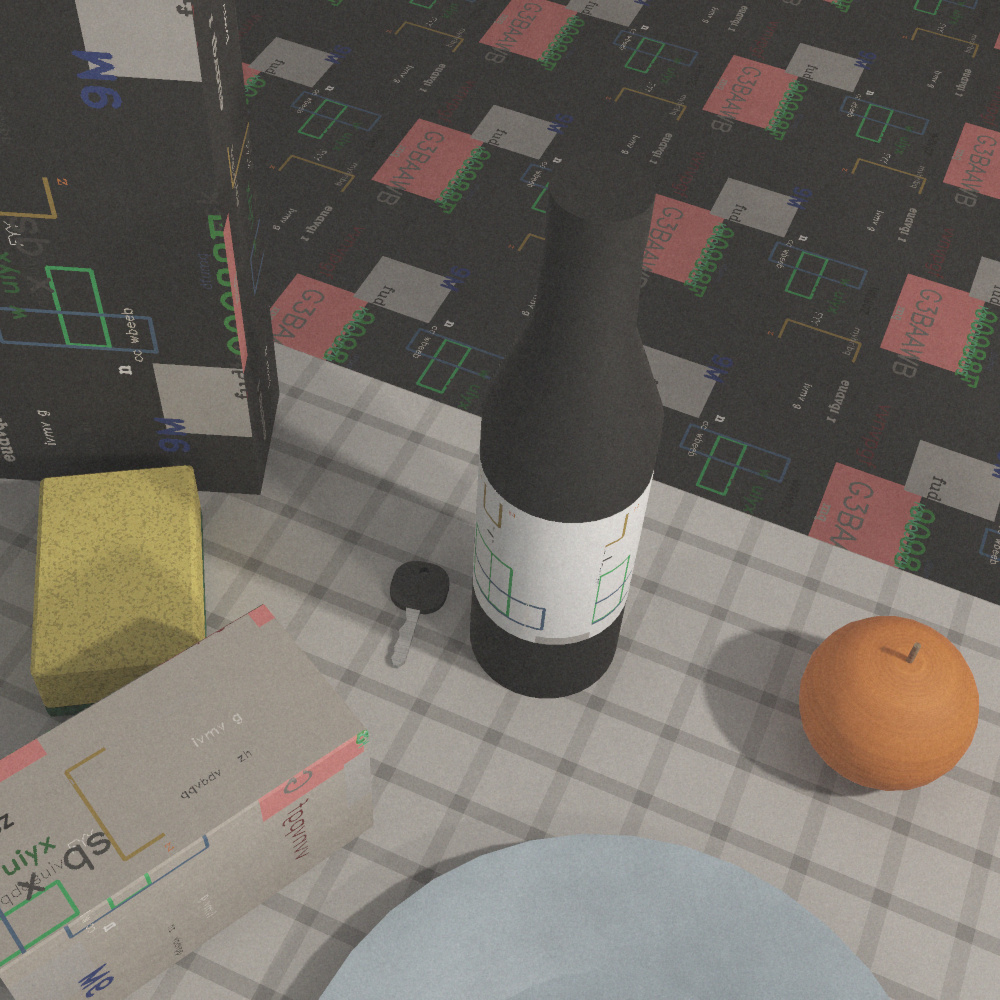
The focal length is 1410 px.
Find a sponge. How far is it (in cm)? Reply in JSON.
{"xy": [114, 581], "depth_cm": 54.1}
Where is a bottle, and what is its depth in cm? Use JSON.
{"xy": [568, 443], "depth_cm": 44.0}
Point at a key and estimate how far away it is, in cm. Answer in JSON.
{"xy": [416, 599], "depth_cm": 57.8}
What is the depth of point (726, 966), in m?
0.485
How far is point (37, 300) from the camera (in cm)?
52.3
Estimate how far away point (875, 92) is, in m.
1.818
